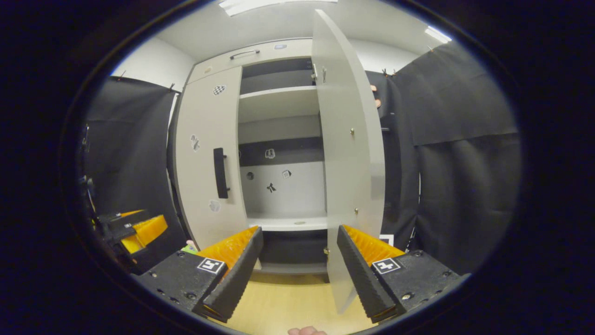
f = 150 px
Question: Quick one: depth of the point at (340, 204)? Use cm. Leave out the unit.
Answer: 24.5

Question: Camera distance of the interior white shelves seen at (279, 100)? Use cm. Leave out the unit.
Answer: 43.5

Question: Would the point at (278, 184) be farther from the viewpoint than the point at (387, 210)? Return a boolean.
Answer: false

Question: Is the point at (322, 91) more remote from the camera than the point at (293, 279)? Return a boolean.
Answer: false

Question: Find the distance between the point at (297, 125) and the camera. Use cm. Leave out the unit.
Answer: 62.4

